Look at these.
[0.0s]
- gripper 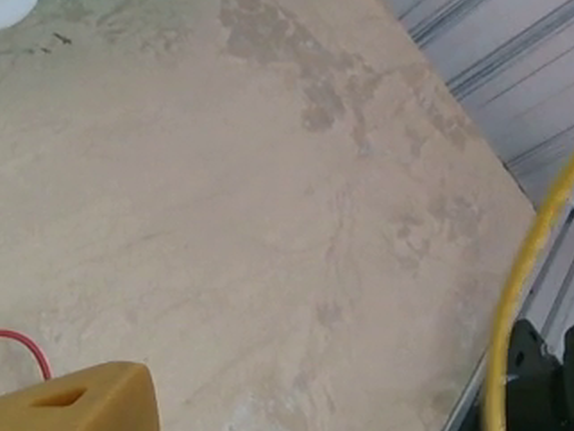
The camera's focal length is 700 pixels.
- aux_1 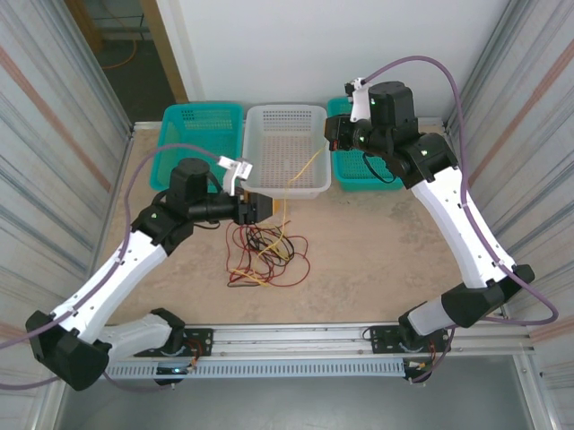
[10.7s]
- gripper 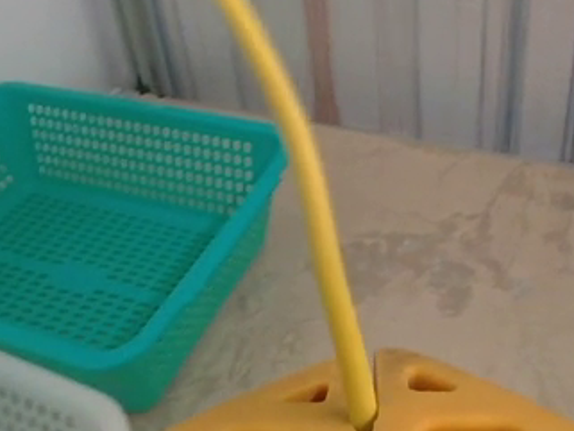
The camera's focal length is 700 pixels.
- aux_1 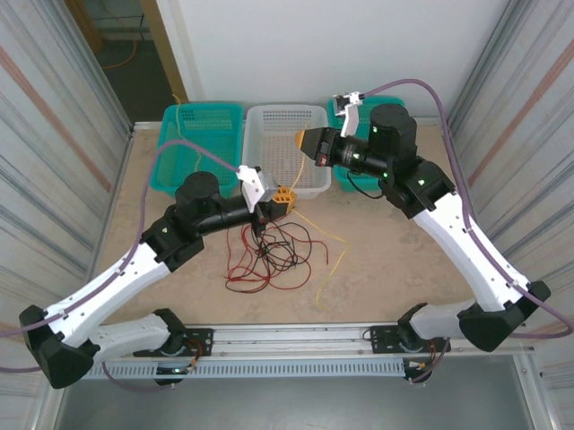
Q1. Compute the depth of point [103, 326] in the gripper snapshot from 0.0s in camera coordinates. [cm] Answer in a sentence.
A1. It's roughly 39.9 cm from the lens.

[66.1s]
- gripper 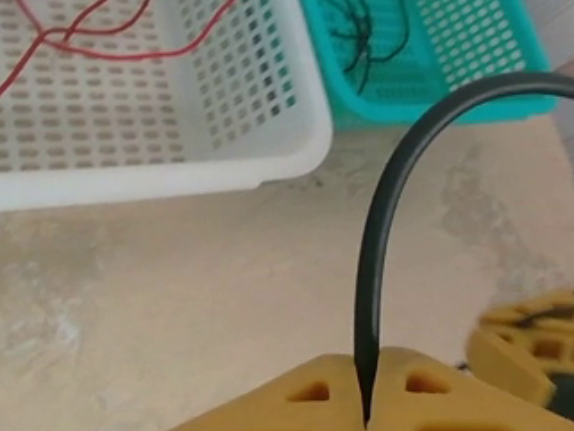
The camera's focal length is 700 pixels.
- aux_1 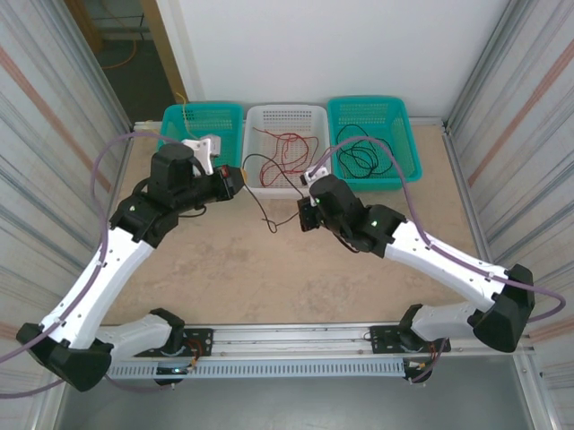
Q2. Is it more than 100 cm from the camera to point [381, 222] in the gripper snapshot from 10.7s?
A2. Nope.

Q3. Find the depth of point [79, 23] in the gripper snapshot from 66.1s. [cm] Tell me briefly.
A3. Looks like 46.7 cm.

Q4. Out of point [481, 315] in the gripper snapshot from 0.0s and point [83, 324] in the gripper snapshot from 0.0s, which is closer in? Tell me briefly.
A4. Looks like point [83, 324] in the gripper snapshot from 0.0s.

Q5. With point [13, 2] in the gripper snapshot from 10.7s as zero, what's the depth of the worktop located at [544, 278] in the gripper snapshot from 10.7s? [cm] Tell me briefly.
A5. Looks like -21.6 cm.

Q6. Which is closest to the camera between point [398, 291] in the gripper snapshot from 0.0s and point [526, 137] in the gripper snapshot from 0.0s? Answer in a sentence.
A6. Point [398, 291] in the gripper snapshot from 0.0s is closer.

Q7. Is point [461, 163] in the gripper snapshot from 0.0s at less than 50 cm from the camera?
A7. Nope.

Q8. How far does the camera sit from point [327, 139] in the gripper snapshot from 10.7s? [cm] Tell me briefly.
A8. Maybe 76.3 cm.

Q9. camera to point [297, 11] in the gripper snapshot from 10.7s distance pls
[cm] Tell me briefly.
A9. 78.5 cm, roughly.

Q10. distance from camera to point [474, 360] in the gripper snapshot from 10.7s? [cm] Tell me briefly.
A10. Looks like 52.3 cm.

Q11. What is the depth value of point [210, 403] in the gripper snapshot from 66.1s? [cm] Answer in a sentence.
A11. Its depth is about 44.4 cm.

